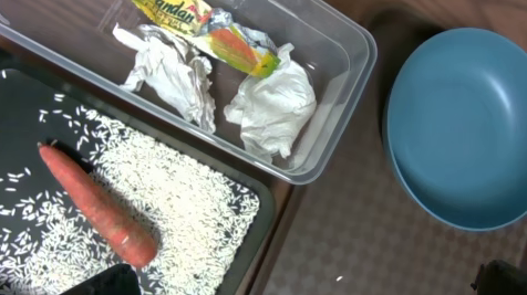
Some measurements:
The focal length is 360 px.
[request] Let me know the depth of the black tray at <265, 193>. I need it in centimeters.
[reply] Maybe 34.5 centimeters.
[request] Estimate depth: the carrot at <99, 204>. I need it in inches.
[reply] About 11.5 inches from the camera.
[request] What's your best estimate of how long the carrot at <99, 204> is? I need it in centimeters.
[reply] It's about 12.8 centimeters long.
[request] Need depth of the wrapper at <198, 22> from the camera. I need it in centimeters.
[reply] The wrapper at <198, 22> sits about 31.4 centimeters away.
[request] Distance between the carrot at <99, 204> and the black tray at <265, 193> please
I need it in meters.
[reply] They're about 0.140 meters apart.
